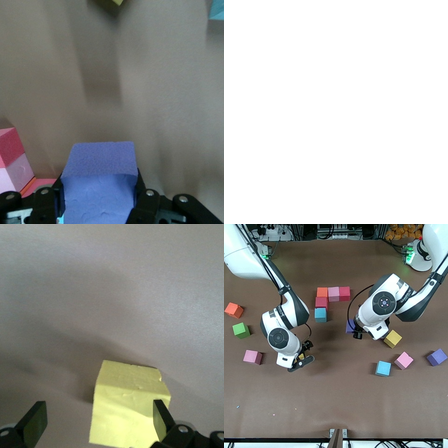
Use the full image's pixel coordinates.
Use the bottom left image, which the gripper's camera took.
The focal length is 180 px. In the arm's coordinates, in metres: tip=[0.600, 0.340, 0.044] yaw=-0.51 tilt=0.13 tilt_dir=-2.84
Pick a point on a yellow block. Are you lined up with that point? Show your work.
Yellow block: pixel (127, 408)
Where the gripper would land: (100, 402)
Error right in the picture: about 0.024 m
Error up in the picture: about 0.006 m (measured parallel to the ground, though from here the point appears below the landing spot)
Picture right, in the arm's axes = (cos(yaw), sin(yaw)) = (cos(-0.51), sin(-0.51)) = (0.873, -0.488)
Picture up, in the arm's axes = (-sin(yaw), cos(yaw)) = (0.488, 0.873)
Move = error right * picture right + error up * picture up = 0.024 * (0.873, -0.488) + 0.006 * (0.488, 0.873) = (0.024, -0.006) m
New position = tip + move = (0.600, 0.340) + (0.024, -0.006) = (0.624, 0.334) m
Length of the move = sqrt(0.024^2 + (-0.006)^2) = 0.025 m
Lined up (within 0.02 m)? 0.025 >= 0.02, so no
